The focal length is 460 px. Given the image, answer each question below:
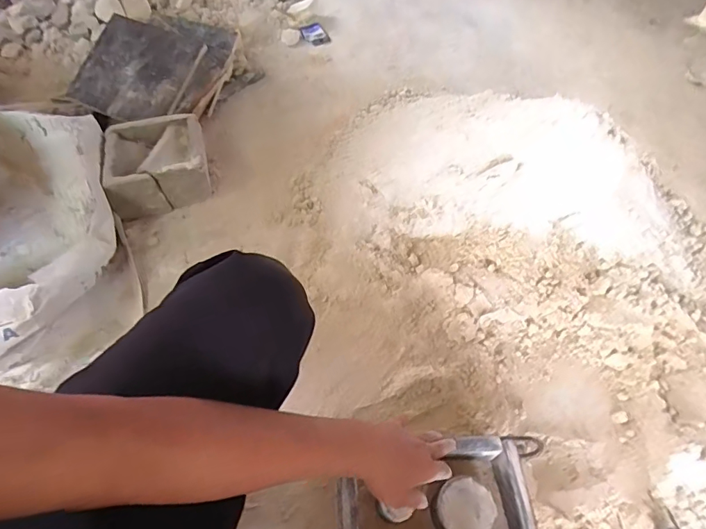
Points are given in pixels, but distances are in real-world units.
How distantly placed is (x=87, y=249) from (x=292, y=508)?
0.531 metres

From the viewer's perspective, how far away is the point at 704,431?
745 mm

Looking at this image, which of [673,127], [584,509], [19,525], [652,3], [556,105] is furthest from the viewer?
[652,3]

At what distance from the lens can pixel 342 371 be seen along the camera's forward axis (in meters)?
0.791

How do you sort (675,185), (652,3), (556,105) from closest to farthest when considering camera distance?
(556,105)
(675,185)
(652,3)

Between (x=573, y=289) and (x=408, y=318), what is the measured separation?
316 mm

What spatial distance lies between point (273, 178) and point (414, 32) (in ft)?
2.375

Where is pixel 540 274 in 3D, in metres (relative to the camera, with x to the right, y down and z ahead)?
(0.351, 0.019, 0.861)

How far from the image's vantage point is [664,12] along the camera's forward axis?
1.712 metres

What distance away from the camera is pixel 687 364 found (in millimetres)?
829

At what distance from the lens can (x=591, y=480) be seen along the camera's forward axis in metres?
0.702

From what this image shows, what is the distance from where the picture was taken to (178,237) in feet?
2.995

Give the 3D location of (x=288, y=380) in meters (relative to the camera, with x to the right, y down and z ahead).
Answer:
(-0.060, 0.108, 0.427)

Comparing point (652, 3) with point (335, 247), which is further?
point (652, 3)

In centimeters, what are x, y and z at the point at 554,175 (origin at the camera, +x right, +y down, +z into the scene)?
(37.6, -16.5, 85.9)

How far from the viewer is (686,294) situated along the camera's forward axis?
931 millimetres

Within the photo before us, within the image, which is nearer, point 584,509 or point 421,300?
point 584,509

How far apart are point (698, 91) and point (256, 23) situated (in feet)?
4.454

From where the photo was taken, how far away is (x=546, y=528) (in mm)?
663

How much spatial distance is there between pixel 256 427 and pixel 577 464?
584mm

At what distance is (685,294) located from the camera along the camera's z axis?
0.930 m

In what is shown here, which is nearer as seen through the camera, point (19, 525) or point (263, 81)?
point (19, 525)

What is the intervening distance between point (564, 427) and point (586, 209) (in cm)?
40.8
